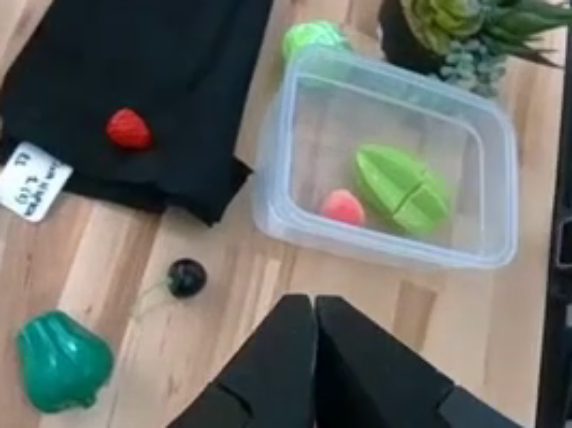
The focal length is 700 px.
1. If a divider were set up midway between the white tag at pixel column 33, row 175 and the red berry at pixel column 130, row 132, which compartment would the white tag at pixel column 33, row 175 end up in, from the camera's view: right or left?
Left
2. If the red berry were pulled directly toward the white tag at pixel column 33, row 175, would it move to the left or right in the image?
Left
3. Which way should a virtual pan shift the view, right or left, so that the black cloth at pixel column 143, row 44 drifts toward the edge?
Right
